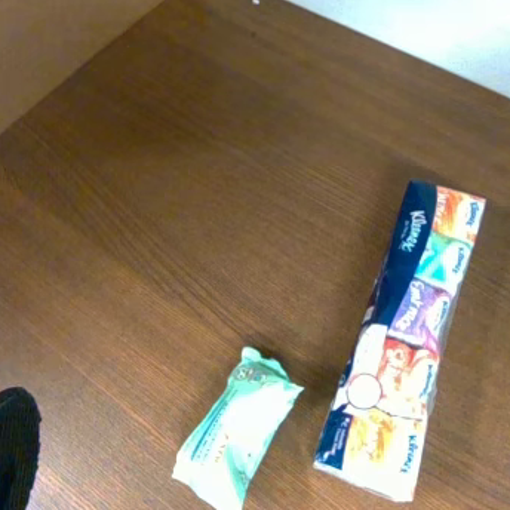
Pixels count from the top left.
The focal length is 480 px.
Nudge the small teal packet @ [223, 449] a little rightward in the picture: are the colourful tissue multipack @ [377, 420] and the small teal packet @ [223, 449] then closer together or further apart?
closer together

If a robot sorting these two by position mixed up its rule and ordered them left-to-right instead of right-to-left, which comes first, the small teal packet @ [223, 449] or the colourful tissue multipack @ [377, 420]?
the small teal packet

